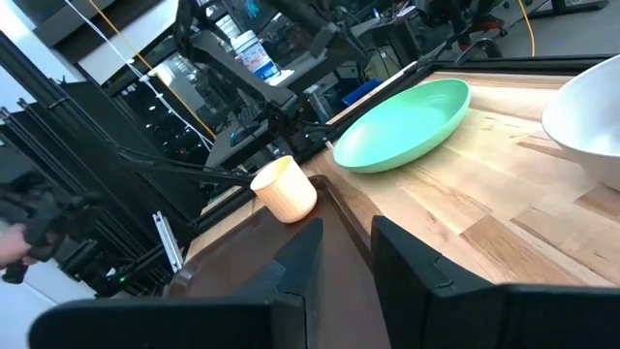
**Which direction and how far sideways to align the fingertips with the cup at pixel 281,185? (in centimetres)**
6.5 centimetres left or so.

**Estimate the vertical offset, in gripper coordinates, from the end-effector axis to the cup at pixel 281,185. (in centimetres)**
Shift 13.7 centimetres down.

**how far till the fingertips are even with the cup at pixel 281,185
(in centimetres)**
36.7 centimetres forward.

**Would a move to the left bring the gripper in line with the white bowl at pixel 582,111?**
No.

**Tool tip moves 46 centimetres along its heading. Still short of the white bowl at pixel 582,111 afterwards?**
No.

